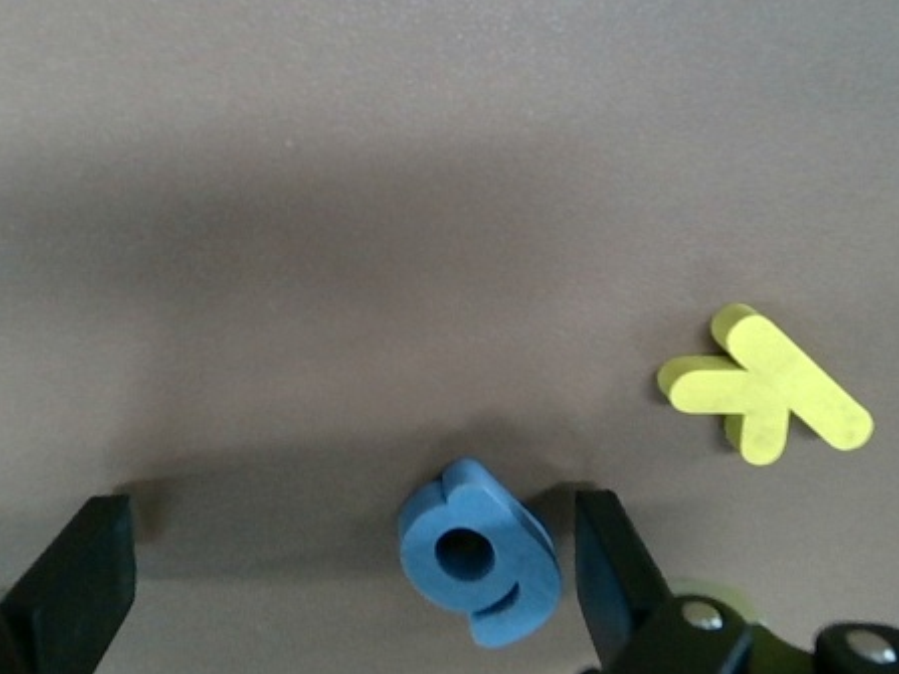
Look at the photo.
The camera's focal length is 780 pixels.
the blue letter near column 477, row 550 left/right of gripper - Right.
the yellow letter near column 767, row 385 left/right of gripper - Right.
